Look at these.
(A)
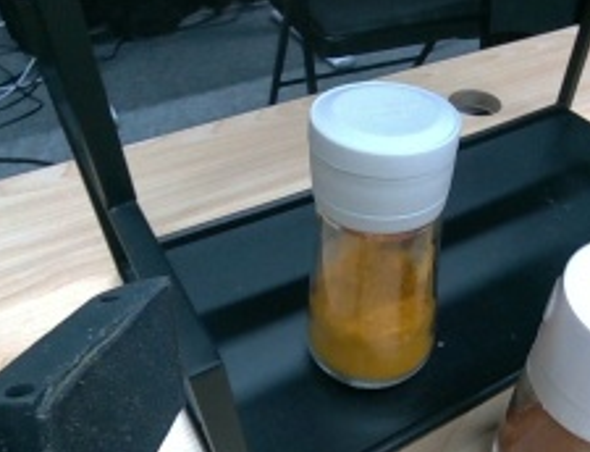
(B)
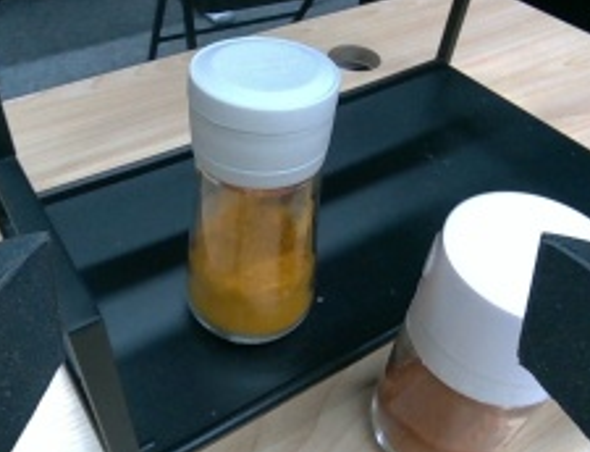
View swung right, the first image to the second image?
yes

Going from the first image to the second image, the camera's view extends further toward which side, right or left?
right

